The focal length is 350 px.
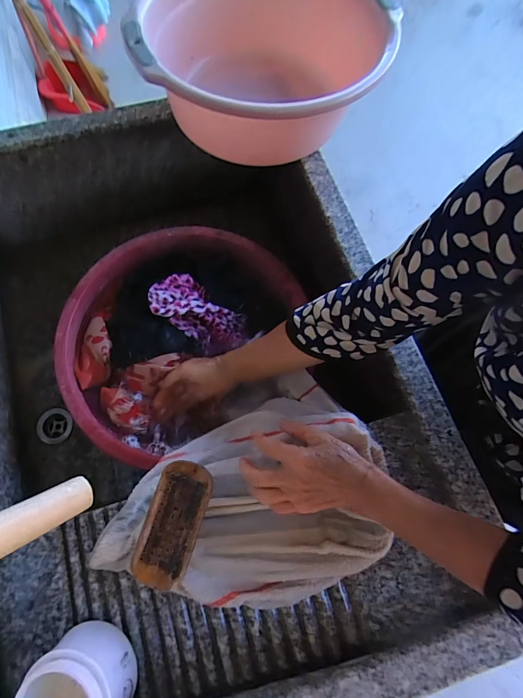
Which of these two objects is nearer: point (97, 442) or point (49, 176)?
point (97, 442)

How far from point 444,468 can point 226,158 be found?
0.470 meters

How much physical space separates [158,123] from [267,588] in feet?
2.120

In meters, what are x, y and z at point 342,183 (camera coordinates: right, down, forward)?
(0.327, -0.684, 1.499)

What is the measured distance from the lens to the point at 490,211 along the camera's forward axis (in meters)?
0.218

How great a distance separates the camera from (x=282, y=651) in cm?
36.9

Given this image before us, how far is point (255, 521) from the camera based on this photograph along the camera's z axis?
40.3 cm

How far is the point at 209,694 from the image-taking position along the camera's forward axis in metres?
0.358

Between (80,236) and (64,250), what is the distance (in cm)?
4.1

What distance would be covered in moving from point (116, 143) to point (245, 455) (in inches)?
20.30

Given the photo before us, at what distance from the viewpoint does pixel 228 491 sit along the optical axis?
16.30 inches

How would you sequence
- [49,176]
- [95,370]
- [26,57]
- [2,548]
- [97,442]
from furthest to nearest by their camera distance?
1. [26,57]
2. [49,176]
3. [95,370]
4. [97,442]
5. [2,548]

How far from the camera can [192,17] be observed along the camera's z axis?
0.500m

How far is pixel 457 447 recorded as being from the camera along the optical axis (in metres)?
0.400

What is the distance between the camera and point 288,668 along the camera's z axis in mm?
363

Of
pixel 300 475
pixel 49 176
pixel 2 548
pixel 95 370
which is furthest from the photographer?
pixel 49 176

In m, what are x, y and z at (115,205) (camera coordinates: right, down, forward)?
(-0.284, -0.273, 0.650)

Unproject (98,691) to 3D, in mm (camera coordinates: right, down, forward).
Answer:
(-157, 328, 310)

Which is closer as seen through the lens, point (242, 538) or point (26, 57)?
point (242, 538)

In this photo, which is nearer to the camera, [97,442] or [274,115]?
[274,115]

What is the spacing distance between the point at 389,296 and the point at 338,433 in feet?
0.561

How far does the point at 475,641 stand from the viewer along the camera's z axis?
0.341 metres

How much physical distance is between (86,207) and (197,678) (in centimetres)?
72.2
